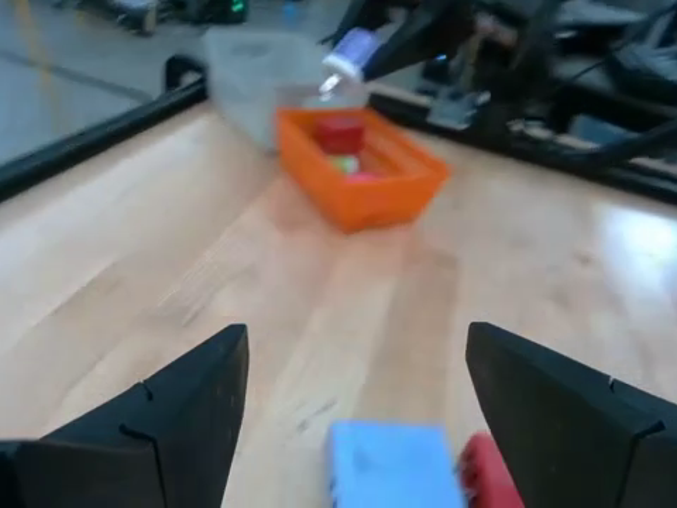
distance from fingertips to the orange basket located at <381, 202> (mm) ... 288
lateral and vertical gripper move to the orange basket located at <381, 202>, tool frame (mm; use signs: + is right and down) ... [46, 32]
